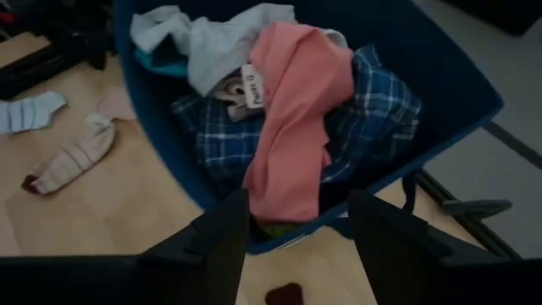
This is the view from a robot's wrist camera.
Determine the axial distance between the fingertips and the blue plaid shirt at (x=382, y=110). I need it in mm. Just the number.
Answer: 200
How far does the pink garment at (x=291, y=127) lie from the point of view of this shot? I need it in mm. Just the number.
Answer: 279
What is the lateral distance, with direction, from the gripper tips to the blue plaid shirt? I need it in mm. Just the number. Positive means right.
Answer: +108
